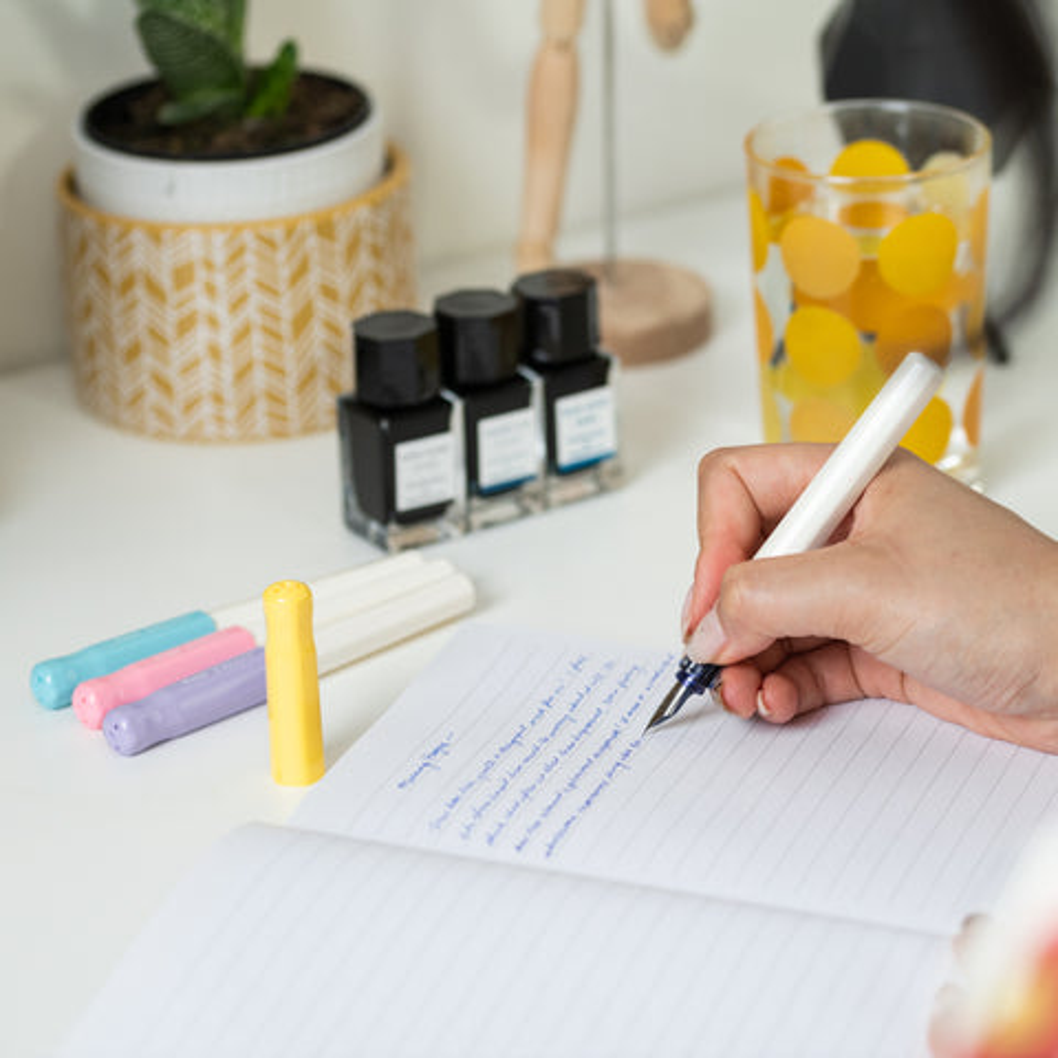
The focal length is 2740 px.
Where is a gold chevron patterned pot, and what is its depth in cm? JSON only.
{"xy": [230, 311], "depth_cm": 90.1}
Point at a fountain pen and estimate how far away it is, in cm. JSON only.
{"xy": [829, 494], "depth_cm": 73.0}
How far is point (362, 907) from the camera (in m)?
0.658
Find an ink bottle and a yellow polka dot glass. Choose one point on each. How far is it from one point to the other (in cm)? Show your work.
Ink bottle: pixel (490, 404), depth ≈ 84.1 cm
Yellow polka dot glass: pixel (869, 267), depth ≈ 83.9 cm
Gap in the image plane ≈ 12.3 cm
Depth gap = 84.1 - 83.9 = 0.2 cm
Straight-line distance = sqrt(gap in the image plane^2 + depth gap^2) = sqrt(12.3^2 + 0.2^2) = 12.3 cm
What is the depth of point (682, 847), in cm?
68.9
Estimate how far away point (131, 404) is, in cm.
92.7
